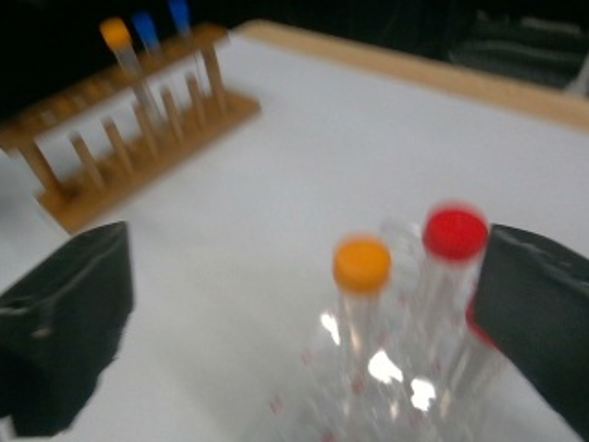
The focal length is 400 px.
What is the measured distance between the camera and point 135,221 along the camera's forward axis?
1.115 feet

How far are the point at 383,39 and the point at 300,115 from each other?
128.8 centimetres

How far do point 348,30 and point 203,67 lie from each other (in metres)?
1.24

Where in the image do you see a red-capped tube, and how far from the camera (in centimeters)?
(455, 232), 14.4 centimeters

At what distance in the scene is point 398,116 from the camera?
42.5cm

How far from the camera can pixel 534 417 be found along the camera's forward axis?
0.22 metres

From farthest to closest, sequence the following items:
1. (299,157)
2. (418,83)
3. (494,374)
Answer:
(418,83) > (299,157) > (494,374)

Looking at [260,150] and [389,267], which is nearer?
[389,267]

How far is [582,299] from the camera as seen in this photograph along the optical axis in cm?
6.7

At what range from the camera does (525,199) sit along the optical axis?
32.9cm

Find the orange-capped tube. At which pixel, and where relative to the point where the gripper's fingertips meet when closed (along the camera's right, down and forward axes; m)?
(361, 267), offset (0.024, 0.010, 0.032)

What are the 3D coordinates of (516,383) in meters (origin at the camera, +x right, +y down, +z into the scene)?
(0.122, 0.090, 0.231)

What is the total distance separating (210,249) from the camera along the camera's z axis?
0.31 metres

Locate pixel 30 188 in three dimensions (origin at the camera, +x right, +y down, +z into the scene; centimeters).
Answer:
(-26.8, -3.3, 38.3)

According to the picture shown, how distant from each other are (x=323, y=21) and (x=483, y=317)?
174.8 cm

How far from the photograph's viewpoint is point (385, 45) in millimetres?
1560

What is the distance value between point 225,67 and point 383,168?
11.55 inches

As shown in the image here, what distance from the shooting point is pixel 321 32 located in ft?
5.46

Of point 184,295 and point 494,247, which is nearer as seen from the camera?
point 494,247
